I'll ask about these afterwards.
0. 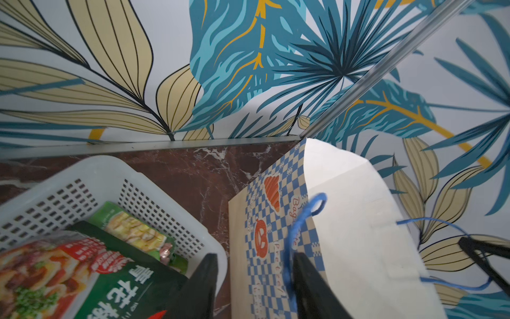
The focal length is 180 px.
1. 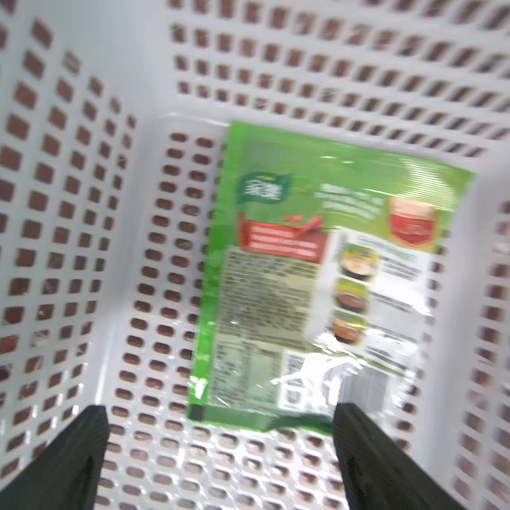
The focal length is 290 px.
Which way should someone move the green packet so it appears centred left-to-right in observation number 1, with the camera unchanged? Left.
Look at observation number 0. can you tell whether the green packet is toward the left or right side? Left.
